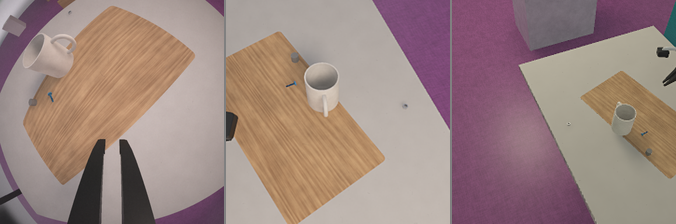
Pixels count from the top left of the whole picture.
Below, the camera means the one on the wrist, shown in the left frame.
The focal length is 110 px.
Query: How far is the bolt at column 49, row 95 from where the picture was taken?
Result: Looks like 10.2 inches.
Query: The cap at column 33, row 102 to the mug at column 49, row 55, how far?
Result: About 6.7 inches.
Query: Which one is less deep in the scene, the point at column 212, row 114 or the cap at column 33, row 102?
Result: Looks like the point at column 212, row 114.
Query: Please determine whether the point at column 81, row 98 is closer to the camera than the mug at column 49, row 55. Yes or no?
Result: No
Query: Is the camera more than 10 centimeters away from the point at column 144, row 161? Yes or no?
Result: Yes
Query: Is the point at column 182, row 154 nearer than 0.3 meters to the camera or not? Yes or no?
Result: Yes
